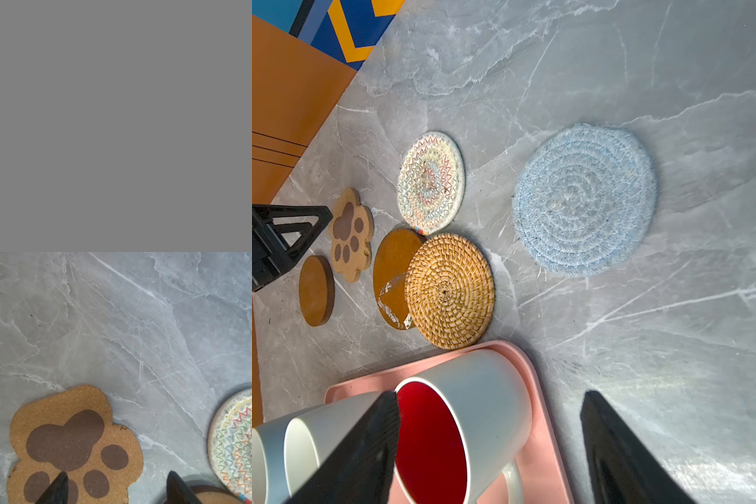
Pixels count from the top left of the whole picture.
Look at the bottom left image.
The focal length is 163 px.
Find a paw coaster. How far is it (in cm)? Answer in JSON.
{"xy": [72, 447], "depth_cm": 14.2}
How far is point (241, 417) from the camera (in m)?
0.154
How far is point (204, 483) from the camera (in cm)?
15.4
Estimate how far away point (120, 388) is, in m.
0.155
